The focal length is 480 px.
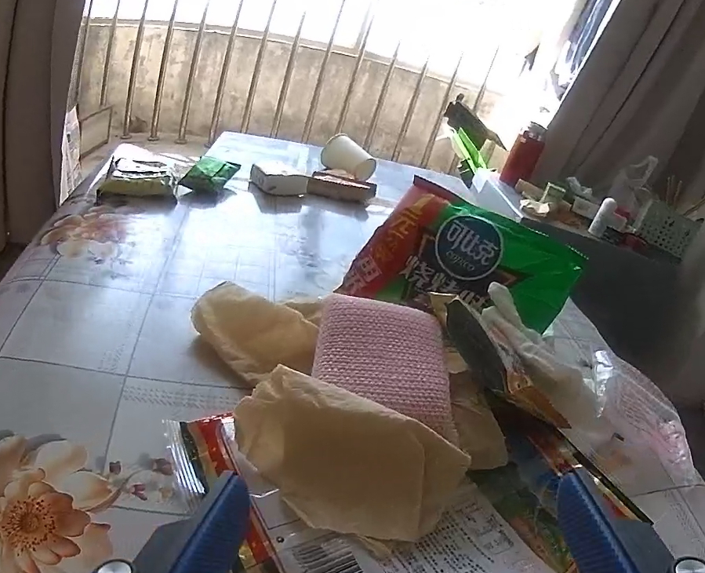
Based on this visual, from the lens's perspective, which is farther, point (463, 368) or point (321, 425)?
point (463, 368)

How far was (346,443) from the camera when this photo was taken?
223mm

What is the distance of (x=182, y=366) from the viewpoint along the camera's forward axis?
0.983 ft

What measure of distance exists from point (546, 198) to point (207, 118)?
64.53 inches

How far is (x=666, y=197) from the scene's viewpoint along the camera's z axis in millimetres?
1141

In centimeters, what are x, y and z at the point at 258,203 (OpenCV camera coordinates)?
(-11.0, -9.8, 55.3)

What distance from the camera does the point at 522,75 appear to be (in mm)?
1855

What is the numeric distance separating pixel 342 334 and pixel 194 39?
212.1 cm

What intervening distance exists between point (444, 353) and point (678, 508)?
0.727 ft

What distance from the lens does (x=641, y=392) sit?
32.9 centimetres

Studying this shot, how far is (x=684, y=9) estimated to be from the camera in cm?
96.7

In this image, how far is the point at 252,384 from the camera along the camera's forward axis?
29.5cm

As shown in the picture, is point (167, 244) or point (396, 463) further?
point (167, 244)

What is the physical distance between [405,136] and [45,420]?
2.202 metres

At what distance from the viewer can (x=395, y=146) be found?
2.268m

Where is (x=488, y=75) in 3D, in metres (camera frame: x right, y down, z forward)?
(0.600, -1.005, 2.057)

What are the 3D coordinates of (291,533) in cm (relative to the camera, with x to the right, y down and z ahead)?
(-3.0, 11.1, 19.9)

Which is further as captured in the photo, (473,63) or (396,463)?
(473,63)

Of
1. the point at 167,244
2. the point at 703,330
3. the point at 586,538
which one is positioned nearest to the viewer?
the point at 586,538

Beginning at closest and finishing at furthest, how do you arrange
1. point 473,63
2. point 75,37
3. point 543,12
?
point 75,37 → point 543,12 → point 473,63

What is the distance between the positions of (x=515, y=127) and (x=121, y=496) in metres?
1.831

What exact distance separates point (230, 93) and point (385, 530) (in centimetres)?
220.5

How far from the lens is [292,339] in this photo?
314mm
